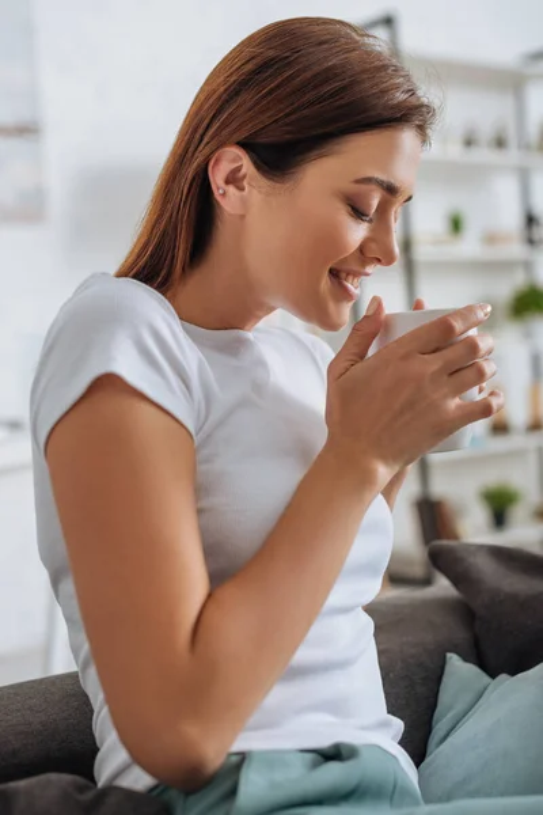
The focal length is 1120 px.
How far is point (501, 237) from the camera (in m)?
4.656
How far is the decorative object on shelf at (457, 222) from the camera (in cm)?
450.0
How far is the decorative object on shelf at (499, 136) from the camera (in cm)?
474.6
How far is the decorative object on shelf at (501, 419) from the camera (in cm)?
460.2
